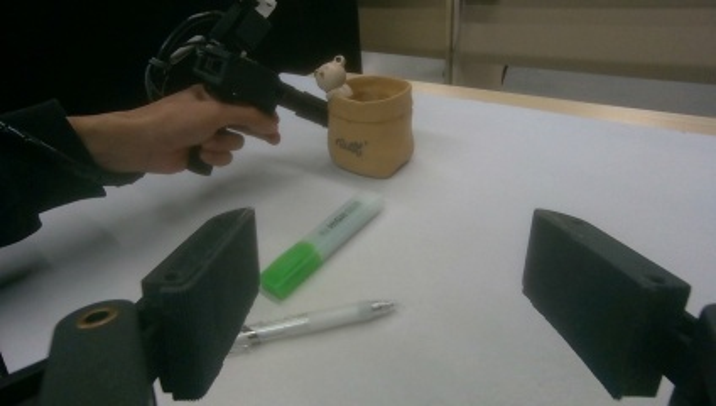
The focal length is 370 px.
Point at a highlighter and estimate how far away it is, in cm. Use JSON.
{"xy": [301, 259], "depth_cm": 25.4}
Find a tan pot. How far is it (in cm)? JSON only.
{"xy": [372, 146], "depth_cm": 33.3}
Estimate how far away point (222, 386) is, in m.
0.199
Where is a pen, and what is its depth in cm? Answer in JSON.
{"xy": [311, 322], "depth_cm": 21.7}
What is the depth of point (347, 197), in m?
0.333
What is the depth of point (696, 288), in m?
0.215
